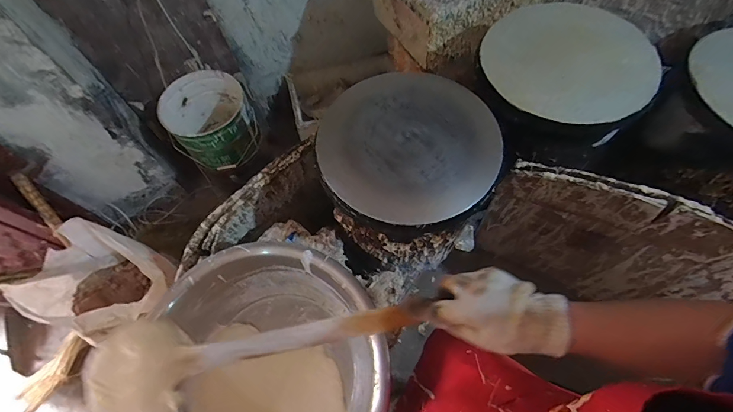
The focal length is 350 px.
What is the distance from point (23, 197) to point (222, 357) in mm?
1289

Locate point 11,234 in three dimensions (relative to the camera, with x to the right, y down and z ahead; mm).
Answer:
(-1250, 99, 1232)

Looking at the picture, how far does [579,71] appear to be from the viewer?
78.9 cm

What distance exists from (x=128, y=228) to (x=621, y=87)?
6.344ft

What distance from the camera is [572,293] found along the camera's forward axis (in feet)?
4.707

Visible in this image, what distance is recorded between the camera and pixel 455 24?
102.0 cm

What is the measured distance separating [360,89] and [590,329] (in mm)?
627

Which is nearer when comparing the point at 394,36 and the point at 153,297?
the point at 153,297

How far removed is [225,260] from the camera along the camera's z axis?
759 mm

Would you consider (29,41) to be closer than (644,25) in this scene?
Yes

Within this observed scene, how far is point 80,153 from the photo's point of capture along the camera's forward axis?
1.305 metres

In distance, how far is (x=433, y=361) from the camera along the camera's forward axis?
73.9 centimetres

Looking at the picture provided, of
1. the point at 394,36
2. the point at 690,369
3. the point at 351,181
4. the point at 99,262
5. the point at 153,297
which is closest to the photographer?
the point at 690,369

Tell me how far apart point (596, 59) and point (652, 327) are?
2.224ft

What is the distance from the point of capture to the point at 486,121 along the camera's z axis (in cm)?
78.4

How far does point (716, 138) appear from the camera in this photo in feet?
2.567

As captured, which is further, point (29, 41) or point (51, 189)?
point (51, 189)

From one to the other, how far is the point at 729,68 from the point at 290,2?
1414mm

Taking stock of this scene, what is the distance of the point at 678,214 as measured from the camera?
760 mm

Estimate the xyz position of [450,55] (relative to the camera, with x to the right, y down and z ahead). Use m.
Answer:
(0.266, -0.477, 1.113)

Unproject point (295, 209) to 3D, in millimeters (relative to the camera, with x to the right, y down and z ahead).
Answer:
(-232, 13, 1138)

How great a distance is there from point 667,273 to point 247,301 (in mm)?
1100

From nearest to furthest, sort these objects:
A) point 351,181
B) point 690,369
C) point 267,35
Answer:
point 690,369
point 351,181
point 267,35
